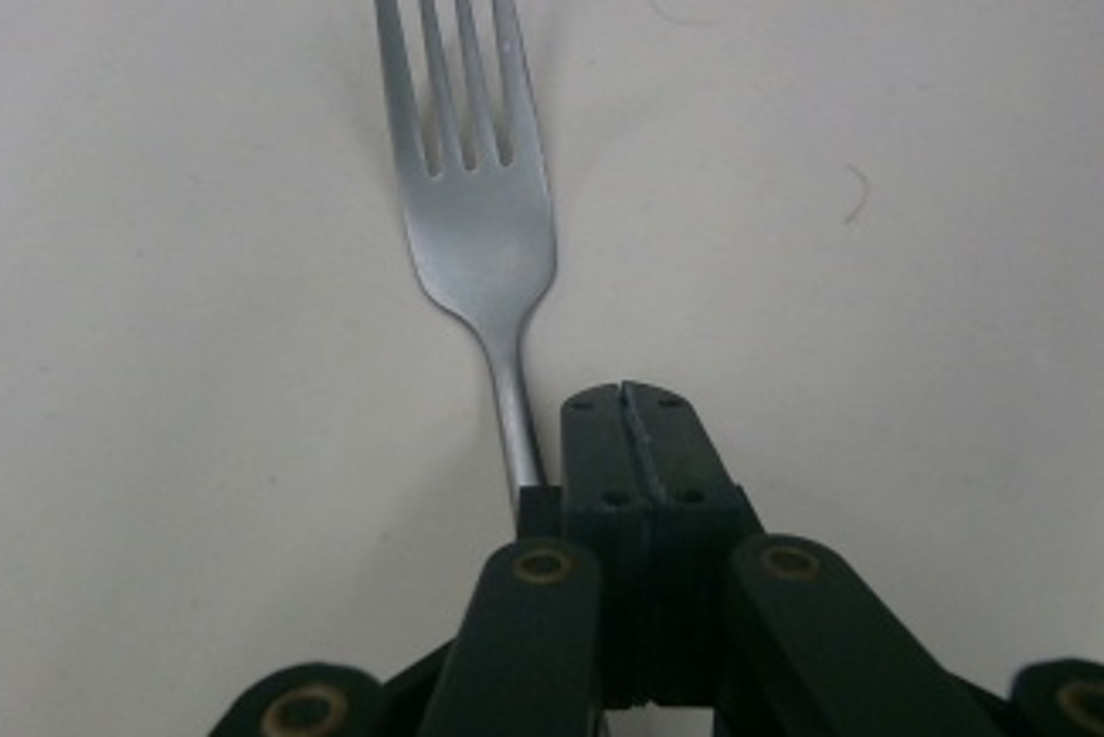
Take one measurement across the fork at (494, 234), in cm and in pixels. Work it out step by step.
Real size: about 2.5 cm
Opposite edges: (408, 248), (556, 224)
Size in pixels = sqrt((556 - 408)^2 + (248 - 224)^2) = 150 px
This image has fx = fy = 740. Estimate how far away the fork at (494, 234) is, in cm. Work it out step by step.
Distance from the camera = focal length * real size / size in pixels = 740 * 2.5 / 150 = 12.3 cm
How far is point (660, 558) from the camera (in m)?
0.076
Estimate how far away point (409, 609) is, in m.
0.109
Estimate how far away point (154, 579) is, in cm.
10.7
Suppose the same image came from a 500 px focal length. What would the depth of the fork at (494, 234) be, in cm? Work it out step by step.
Distance from the camera = focal length * real size / size in pixels = 500 * 2.5 / 150 = 8.3 cm
